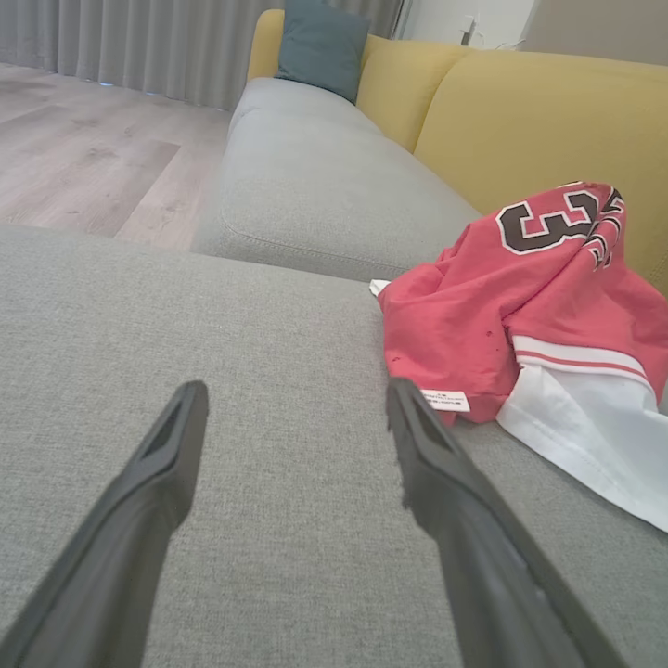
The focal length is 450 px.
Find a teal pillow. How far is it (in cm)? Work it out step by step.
Position in the image: (325, 33)
Opposite edges: (281, 42), (361, 56)
Size in pixels = √((361 - 281)² + (56 - 42)²) = 81 px
Actual size ≈ 43.4 cm
Distance = focal length · actual size / size in pixels = 450 · 43.4 / 81 = 241.1 cm
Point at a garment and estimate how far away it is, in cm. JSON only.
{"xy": [531, 327], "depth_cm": 29.0}
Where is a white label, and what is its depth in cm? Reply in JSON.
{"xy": [453, 404], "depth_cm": 24.5}
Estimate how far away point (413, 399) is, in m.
0.096
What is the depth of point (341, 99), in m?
2.217
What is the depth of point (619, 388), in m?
0.269
